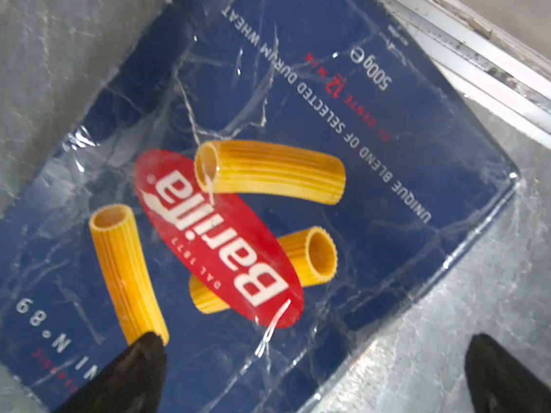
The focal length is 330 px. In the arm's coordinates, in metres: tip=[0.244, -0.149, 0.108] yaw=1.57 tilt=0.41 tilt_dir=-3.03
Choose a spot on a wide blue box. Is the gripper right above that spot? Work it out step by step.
Wide blue box: pixel (226, 172)
Where the gripper would land: (319, 289)
Gap right in the image ~ -0.037 m
Gap up in the image ~ 0.044 m
Image right, in the arm's axes = (cos(yaw), sin(yaw)) = (cos(1.57), sin(1.57)) = (0.001, 1.000)
Image up, in the arm's axes = (-sin(yaw), cos(yaw)) = (-1.000, 0.001)
Move = gap right * image right + gap up * image up = -0.037 * (0.001, 1.000) + 0.044 * (-1.000, 0.001) = (-0.044, -0.037) m
Target = tip + move = (0.244, -0.149) + (-0.044, -0.037) = (0.200, -0.186) m
Length of the move = sqrt((-0.044)**2 + (-0.037)**2) = 0.057 m
Lined up (within 0.02 m)? 0.057 >= 0.02, so no
